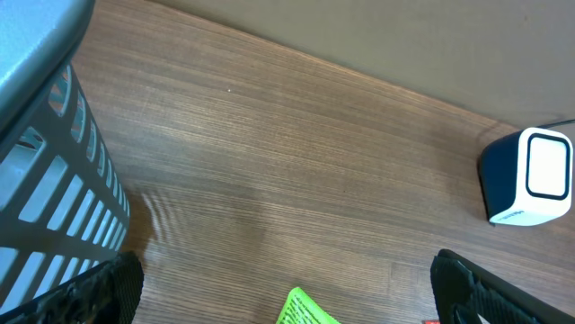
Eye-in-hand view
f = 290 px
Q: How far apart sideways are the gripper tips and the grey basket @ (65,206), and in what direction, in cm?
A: left: 11.7 centimeters
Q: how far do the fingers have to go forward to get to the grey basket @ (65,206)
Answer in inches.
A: 2.2 inches
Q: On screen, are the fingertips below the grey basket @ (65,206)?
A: yes
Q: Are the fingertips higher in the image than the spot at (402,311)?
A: yes
